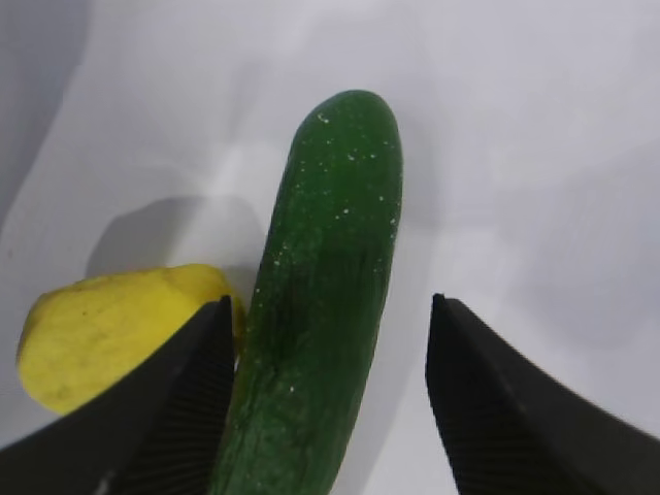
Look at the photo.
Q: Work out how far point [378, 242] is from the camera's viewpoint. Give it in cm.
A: In camera coordinates, point [378, 242] has a depth of 14.7 cm.
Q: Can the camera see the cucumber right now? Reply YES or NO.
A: YES.
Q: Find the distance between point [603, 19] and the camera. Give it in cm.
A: The range from the camera to point [603, 19] is 17.9 cm.
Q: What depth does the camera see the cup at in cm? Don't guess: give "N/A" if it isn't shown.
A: N/A
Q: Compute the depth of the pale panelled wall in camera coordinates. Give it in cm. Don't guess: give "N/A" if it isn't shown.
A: N/A
